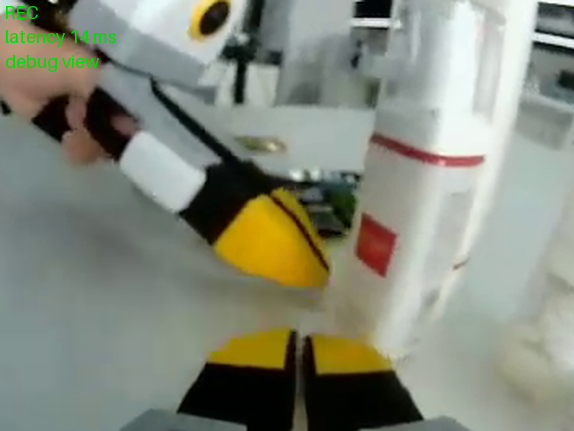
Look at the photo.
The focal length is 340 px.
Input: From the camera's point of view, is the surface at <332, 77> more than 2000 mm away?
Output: yes
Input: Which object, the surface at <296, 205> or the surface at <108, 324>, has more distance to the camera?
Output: the surface at <296, 205>
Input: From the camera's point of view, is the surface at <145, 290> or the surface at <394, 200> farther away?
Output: the surface at <145, 290>
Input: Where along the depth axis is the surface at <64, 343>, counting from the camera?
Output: about 104 mm
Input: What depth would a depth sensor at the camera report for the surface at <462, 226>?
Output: about 90 mm
